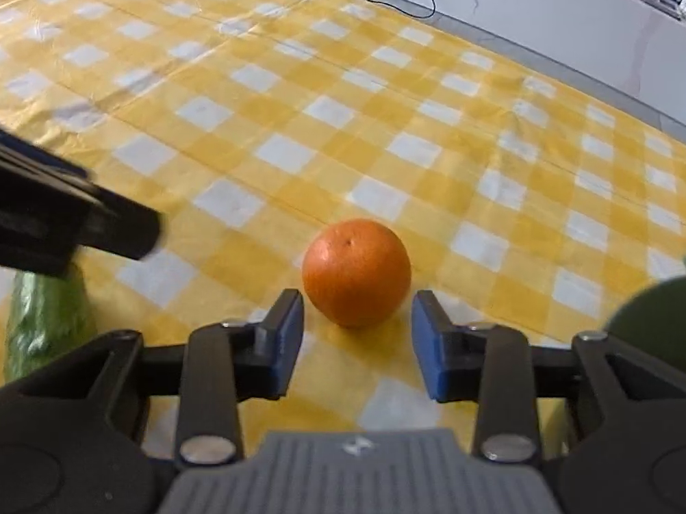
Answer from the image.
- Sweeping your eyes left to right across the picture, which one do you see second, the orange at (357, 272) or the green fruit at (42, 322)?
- the orange
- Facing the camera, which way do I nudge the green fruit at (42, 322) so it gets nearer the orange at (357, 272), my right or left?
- left
